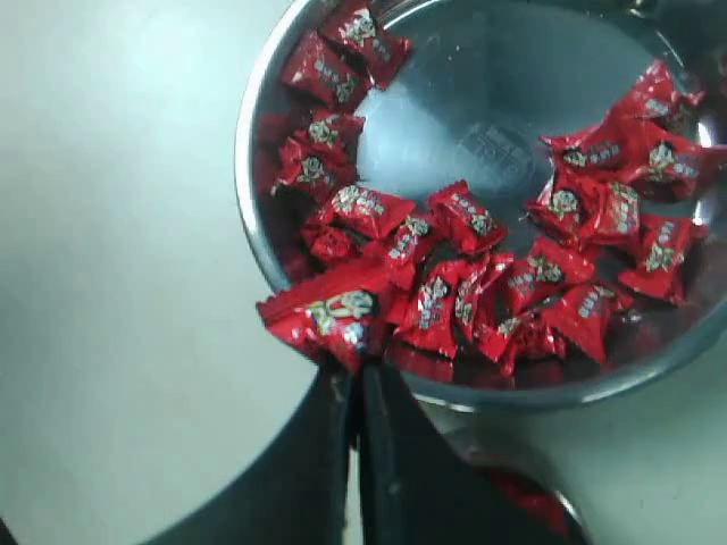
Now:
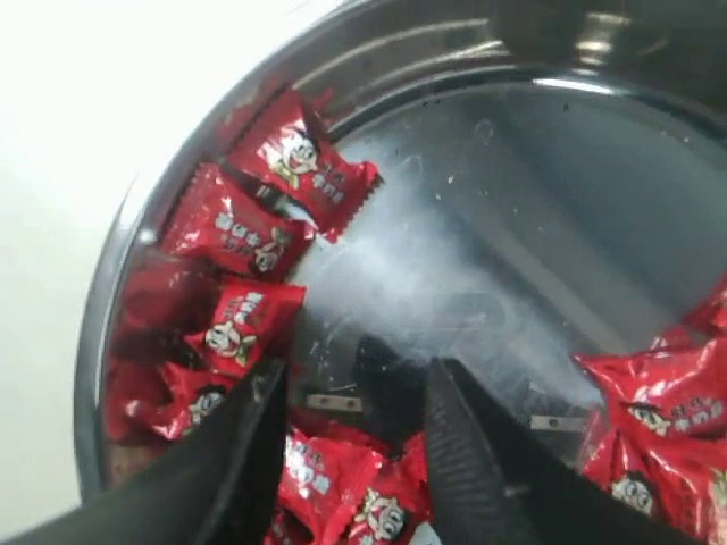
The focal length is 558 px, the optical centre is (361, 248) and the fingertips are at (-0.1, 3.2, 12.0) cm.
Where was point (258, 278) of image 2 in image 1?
[337, 107]
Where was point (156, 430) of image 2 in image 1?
[280, 183]
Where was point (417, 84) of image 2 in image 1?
out of view
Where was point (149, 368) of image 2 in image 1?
[275, 152]
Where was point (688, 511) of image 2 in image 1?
[597, 202]
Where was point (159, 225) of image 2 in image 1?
[282, 64]
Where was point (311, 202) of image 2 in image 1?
[371, 57]
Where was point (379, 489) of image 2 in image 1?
[414, 215]
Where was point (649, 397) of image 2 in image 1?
[575, 146]
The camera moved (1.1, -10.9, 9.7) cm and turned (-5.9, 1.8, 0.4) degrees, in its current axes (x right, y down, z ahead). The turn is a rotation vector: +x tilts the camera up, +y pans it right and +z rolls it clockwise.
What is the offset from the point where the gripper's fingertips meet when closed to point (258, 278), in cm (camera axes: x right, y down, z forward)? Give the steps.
Match in image 1: (337, 107)
Lens distortion: small
With the camera's turn undone = (337, 107) rotated by (5.9, -1.8, -0.4) degrees = (317, 44)
Disparity in y = 44 - 278 = -234 px
Pixels from centre = 44 - 248 = -204 px
Depth = (focal length × move down - pixels from centre × move ahead) / disparity = (558 × (-10.9) - (-204) × 9.7) / (-234) = (-6082.2 - (-1978.8)) / (-234) = -4103.4 / (-234) = 17.5 cm
Right of the camera = (x - centre x) × depth / focal length = (258 - 361) × 17.5 / 558 = -3.2 cm
Down from the camera = (y - centre y) × depth / focal length = (278 - 248) × 17.5 / 558 = 0.9 cm
From the fingertips = (right, down, depth) - fingertips = (-3.2, 0.9, 17.5) - (-0.1, 3.2, 12.0) = (-3.1, -2.3, 5.5) cm
Between the fingers? no
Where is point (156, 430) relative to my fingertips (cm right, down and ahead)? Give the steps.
Match in image 1: (280, 183)
Lens distortion: small
With the camera's turn undone = (280, 183) rotated by (5.9, -1.8, -0.4) degrees = (260, 124)
Disparity in y = 124 - 430 = -306 px
Pixels from centre = 124 - 248 = -124 px
Depth = (focal length × move down - pixels from centre × move ahead) / disparity = (558 × (-10.9) - (-124) × 9.7) / (-306) = (-6082.2 - (-1202.8)) / (-306) = -4879.4 / (-306) = 15.9 cm
Right of the camera = (x - centre x) × depth / focal length = (156 - 361) × 15.9 / 558 = -5.8 cm
Down from the camera = (y - centre y) × depth / focal length = (430 - 248) × 15.9 / 558 = 5.2 cm
From the fingertips = (right, down, depth) - fingertips = (-5.8, 5.2, 15.9) - (-0.1, 3.2, 12.0) = (-5.7, 2.0, 3.9) cm
Between the fingers? no
